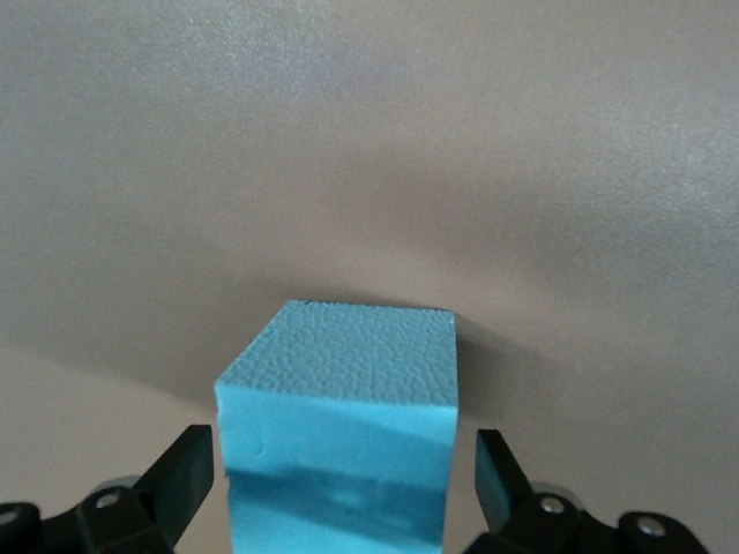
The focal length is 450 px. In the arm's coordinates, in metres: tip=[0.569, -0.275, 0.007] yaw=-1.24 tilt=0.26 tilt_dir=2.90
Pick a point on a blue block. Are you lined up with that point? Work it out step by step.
Blue block: at (342, 382)
Spot straight below the gripper: (351, 428)
Error right in the picture ~ 0.009 m (measured in the arm's xy plane; from this camera angle, the point appears left of the landing spot)
Error up in the picture ~ 0.051 m
Picture right, in the arm's axes = (cos(yaw), sin(yaw)) = (cos(-1.24), sin(-1.24)) = (0.325, -0.946)
Picture up, in the arm's axes = (-sin(yaw), cos(yaw)) = (0.946, 0.325)
Move = error right * picture right + error up * picture up = 0.009 * (0.325, -0.946) + 0.051 * (0.946, 0.325) = (0.051, 0.008) m
Goal = tip + move = (0.569, -0.275) + (0.051, 0.008) = (0.620, -0.267) m
Distance to move = sqrt(0.051**2 + 0.008**2) = 0.052 m
Lined up (within 0.02 m)? 0.052 >= 0.02, so no
